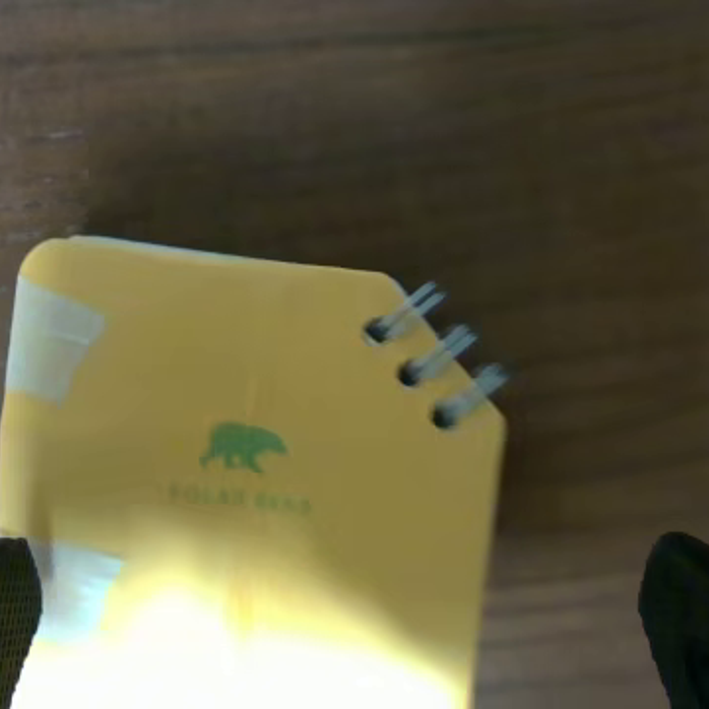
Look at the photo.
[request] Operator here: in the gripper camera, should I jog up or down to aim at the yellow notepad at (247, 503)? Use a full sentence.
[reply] In my own camera frame, to point at the yellow notepad at (247, 503) I have to go up.
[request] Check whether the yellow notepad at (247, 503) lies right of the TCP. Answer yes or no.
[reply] No.
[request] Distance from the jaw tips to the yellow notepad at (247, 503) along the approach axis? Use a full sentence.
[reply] The yellow notepad at (247, 503) lies ahead of the gripper tips, along the gripper axis, by 0.6 cm.
